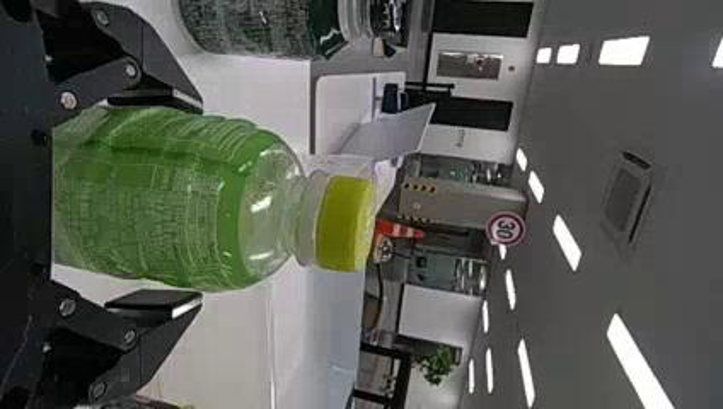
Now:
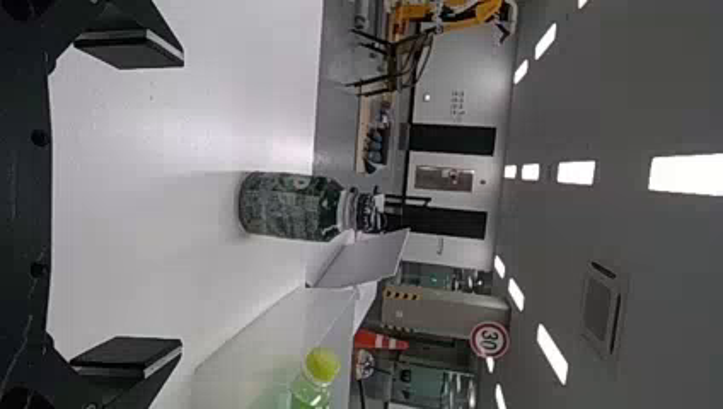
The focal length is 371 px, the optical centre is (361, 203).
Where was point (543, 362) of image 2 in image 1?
[556, 250]
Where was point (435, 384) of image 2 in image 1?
[448, 269]
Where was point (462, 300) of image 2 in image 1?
[481, 192]
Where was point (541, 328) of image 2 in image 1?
[558, 218]
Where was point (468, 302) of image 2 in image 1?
[486, 194]
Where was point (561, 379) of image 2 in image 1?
[573, 266]
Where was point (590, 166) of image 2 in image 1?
[643, 43]
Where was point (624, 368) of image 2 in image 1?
[640, 257]
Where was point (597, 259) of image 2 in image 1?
[629, 149]
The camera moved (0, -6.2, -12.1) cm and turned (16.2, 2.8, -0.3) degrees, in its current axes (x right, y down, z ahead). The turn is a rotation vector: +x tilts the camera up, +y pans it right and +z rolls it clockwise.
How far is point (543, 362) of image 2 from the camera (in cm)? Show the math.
Match in image 1: (556, 250)
Lens distortion: small
With the camera's turn undone = (556, 250) rotated by (-16.2, -2.8, 0.3) degrees = (547, 362)
Disparity in x = 547 − 543 = 4 px, too small to triangulate
Depth by eye ≈ 510.1 cm
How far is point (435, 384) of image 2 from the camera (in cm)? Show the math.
Match in image 1: (448, 269)
Lens distortion: small
With the camera's turn undone = (448, 269) rotated by (-16.2, -2.8, 0.3) degrees = (436, 385)
Disparity in x = 436 − 435 = 1 px, too small to triangulate
Depth by eye ≈ 920.2 cm
